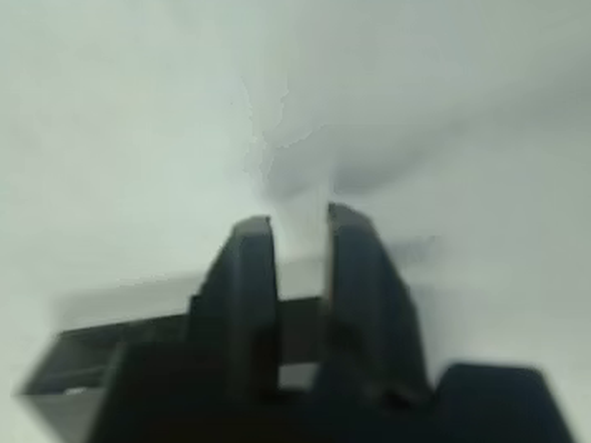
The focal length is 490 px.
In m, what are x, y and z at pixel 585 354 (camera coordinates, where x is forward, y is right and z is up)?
(0.136, 0.082, -0.038)

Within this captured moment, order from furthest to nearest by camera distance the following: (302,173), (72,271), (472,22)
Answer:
(72,271)
(302,173)
(472,22)

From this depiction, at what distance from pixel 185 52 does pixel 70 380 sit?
89 millimetres

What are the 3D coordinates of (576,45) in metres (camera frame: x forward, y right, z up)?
(0.094, 0.053, 0.033)

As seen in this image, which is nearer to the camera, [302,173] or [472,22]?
[472,22]

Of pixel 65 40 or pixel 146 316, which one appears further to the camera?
pixel 146 316

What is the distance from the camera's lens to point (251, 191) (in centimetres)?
11.8

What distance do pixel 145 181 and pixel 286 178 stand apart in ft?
0.112

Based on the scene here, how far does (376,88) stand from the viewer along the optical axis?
102 millimetres

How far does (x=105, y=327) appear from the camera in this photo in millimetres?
145

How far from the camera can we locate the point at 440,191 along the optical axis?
0.371 ft

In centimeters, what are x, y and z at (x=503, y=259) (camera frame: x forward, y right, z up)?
(12.1, 5.2, -1.0)

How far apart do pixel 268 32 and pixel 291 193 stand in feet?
0.116

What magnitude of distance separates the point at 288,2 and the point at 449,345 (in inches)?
3.92

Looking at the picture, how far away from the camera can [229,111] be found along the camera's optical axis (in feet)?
0.353

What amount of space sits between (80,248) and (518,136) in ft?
0.365

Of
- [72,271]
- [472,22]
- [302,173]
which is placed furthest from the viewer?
[72,271]

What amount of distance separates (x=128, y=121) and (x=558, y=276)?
0.361 feet

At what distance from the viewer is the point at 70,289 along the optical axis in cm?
14.1

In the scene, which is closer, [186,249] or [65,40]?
[65,40]

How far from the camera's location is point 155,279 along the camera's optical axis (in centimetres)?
13.6

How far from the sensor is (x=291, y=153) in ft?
0.365

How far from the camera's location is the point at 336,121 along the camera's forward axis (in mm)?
106
